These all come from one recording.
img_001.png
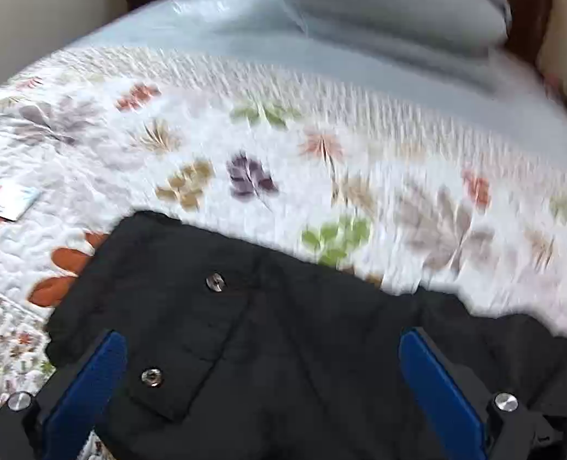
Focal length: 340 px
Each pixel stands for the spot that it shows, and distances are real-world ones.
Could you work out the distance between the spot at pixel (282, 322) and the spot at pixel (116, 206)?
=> 22.5cm.
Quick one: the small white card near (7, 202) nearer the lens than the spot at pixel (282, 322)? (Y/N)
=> N.
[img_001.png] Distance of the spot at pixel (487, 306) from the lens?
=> 32.8cm.
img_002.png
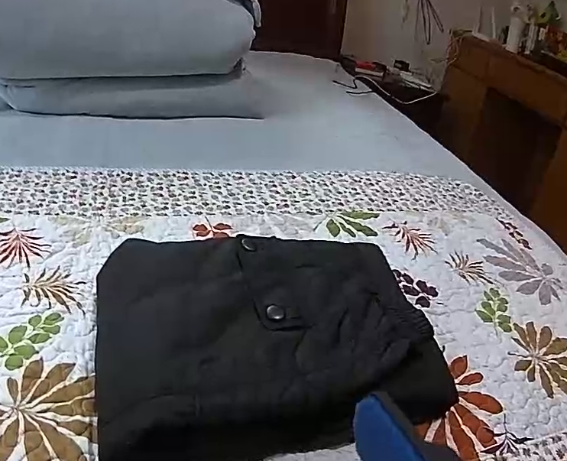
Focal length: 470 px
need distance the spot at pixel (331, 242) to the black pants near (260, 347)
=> 18.4cm.
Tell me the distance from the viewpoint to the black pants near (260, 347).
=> 38.4cm.
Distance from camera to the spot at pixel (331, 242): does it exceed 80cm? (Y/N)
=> N.
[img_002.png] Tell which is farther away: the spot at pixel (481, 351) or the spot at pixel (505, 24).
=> The spot at pixel (505, 24).
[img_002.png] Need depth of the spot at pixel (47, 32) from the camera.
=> 83.9cm.
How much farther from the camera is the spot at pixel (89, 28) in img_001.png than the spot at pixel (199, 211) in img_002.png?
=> 52.0cm.
